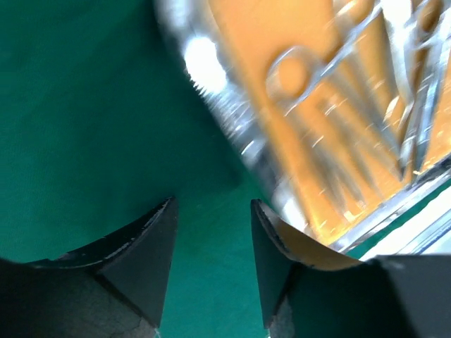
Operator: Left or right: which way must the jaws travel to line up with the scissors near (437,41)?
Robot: Right.
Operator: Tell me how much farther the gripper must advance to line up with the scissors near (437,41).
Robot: 75 millimetres.
